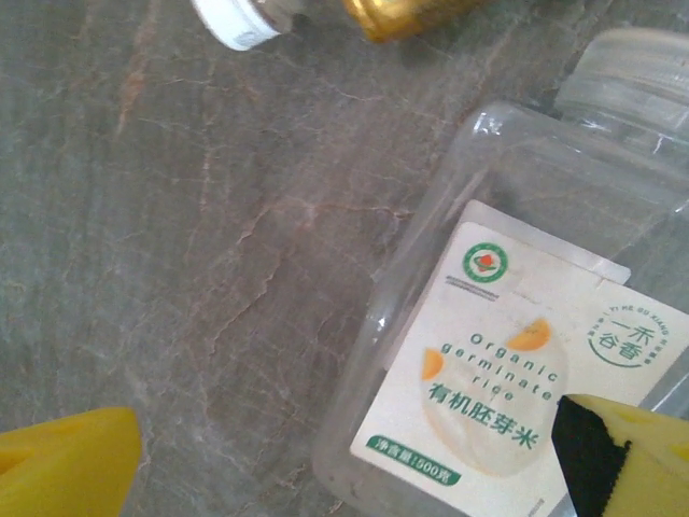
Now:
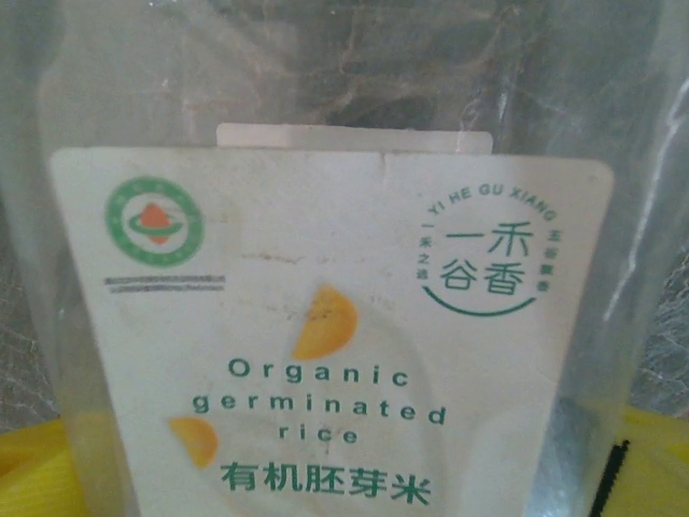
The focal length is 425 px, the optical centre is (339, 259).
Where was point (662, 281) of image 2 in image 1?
out of view
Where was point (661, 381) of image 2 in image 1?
out of view
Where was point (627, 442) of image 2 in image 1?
on the gripper
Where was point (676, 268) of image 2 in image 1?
out of view
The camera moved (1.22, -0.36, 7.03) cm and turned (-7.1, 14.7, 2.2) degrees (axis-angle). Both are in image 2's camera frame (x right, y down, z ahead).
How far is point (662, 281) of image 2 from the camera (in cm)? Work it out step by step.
Match in image 1: out of view, so can't triangulate
Depth ≈ 10.2 cm
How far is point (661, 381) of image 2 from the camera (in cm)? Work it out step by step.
Match in image 1: out of view, so can't triangulate
Depth ≈ 11.3 cm
